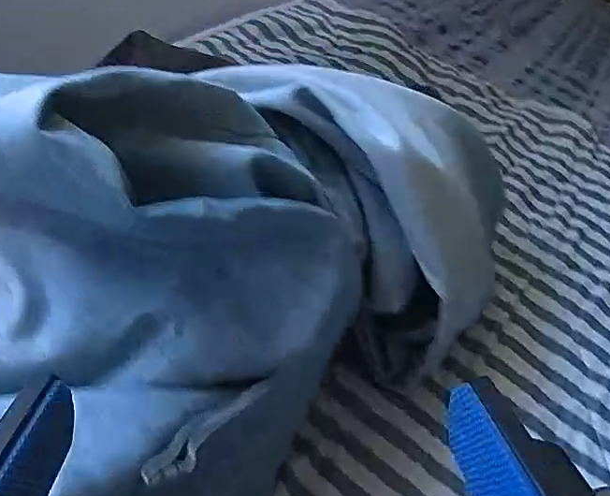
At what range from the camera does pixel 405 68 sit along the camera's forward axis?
613mm

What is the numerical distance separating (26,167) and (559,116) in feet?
1.932

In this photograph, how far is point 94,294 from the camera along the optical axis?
180 mm

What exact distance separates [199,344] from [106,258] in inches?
1.66

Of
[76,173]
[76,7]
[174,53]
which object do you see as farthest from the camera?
[76,7]

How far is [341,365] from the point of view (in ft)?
1.113

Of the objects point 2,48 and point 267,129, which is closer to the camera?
point 267,129

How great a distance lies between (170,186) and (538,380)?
0.276m

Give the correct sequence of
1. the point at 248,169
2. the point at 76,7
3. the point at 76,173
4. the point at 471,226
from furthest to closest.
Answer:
the point at 76,7 > the point at 471,226 > the point at 248,169 > the point at 76,173

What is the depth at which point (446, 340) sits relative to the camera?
311 millimetres

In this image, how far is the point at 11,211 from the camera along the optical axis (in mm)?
174

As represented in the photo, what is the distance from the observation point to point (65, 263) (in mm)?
180

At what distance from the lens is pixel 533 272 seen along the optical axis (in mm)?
419

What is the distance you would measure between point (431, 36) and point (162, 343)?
651 millimetres

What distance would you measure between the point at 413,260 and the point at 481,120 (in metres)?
0.339

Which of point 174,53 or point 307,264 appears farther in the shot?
point 174,53

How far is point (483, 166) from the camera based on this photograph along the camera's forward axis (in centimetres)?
32.3

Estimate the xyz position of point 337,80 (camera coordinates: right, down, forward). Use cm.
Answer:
(1.5, -7.7, 26.2)

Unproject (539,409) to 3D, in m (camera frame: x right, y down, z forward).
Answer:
(0.147, 0.101, 0.336)

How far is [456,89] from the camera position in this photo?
602 millimetres

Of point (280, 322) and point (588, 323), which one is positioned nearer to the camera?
point (280, 322)

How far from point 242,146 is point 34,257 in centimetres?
8.0

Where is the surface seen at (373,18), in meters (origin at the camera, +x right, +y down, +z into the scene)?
(0.090, -0.289, 0.699)
